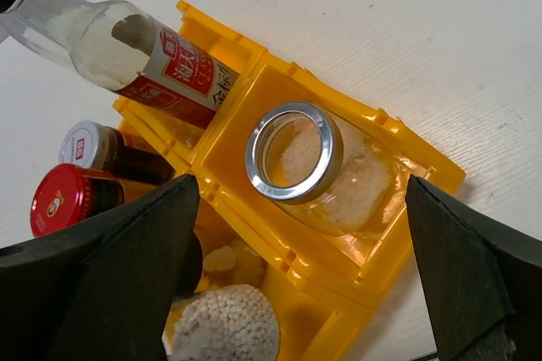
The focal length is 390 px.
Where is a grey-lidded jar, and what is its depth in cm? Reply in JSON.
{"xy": [330, 174], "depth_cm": 24.1}
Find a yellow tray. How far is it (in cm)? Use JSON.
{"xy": [325, 286], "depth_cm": 26.3}
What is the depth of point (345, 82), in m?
0.37
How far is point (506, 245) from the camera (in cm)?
8.2
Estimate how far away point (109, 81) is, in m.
0.27
